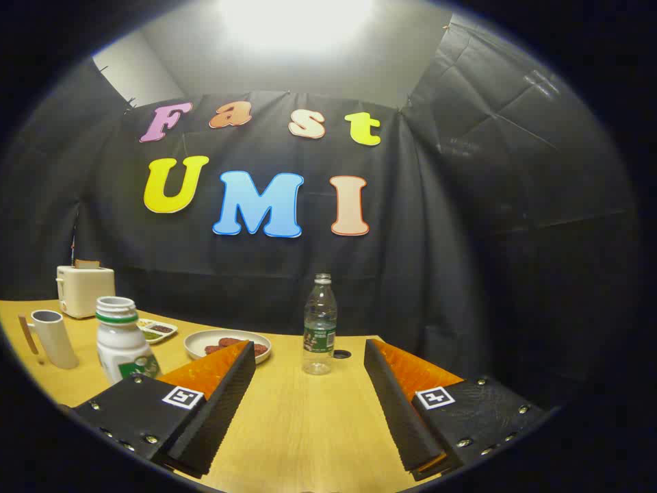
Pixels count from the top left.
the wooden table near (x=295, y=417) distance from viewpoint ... 21.7 cm
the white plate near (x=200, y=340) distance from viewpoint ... 41.7 cm
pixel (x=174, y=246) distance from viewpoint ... 78.8 cm
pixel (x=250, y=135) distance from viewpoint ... 88.8 cm
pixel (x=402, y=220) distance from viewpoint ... 88.4 cm
